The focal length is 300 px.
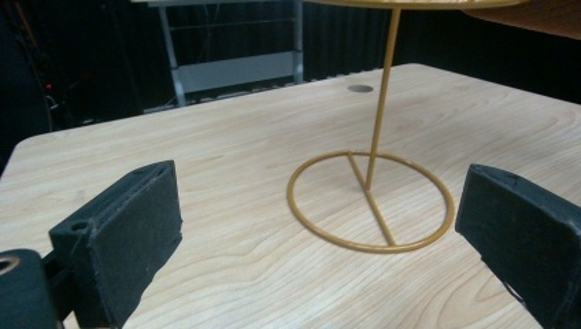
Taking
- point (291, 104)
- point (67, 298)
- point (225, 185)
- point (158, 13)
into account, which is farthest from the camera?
point (158, 13)

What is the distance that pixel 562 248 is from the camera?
6.1cm

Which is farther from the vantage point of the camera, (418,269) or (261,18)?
(261,18)

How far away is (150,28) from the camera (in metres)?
1.562

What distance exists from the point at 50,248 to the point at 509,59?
1.545m

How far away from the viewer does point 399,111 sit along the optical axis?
0.484 m

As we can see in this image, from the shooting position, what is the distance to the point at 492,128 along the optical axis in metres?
0.426

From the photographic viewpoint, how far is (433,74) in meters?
0.651

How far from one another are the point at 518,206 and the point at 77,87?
1.999m

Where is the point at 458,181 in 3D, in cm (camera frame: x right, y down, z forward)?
(17.9, 1.8, 31.6)

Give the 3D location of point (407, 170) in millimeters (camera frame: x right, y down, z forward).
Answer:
(132, 7, 336)

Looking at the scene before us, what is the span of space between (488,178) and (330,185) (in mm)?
237

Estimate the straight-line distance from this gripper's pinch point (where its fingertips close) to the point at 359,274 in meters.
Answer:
0.136

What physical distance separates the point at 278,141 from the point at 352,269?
217 millimetres

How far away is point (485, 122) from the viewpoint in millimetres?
441

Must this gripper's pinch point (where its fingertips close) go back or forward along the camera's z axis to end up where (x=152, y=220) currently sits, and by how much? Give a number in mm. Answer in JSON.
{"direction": "back", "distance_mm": 36}

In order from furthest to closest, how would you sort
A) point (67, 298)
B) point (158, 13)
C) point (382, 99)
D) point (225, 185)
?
1. point (158, 13)
2. point (225, 185)
3. point (382, 99)
4. point (67, 298)

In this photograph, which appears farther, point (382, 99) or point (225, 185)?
point (225, 185)

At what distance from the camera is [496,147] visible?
0.377 m

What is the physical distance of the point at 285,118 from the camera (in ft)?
1.535

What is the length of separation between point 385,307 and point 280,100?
1.331 feet

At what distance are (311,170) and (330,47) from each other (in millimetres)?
2360

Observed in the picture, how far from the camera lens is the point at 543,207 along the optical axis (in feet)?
0.213

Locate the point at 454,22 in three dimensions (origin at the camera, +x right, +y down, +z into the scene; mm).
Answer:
(817, -711, 1475)

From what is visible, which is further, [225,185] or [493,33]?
[493,33]

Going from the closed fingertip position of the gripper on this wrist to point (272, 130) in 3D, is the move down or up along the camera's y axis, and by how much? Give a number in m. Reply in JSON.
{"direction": "up", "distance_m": 0.056}

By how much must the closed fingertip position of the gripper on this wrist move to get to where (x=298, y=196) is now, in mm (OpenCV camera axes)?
(-2, 25, 187)
